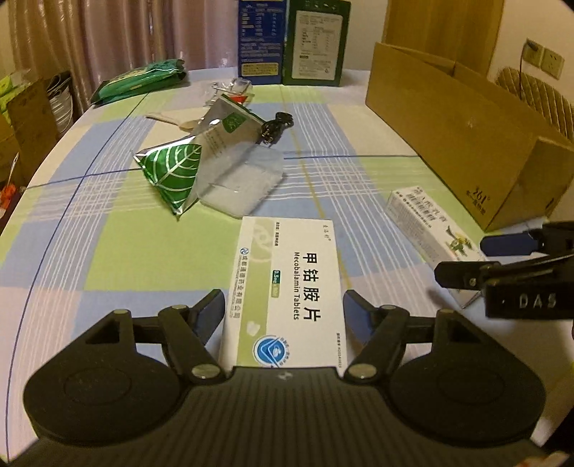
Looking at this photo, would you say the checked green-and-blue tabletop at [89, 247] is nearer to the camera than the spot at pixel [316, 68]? yep
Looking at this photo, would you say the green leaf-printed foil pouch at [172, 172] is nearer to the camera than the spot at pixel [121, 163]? yep
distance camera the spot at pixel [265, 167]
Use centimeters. 30.0 centimeters
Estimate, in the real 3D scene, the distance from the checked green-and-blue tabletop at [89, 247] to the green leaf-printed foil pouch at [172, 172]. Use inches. 4.3 inches
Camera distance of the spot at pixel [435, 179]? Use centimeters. 31.1 centimeters
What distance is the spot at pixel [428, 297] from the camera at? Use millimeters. 192 millimeters
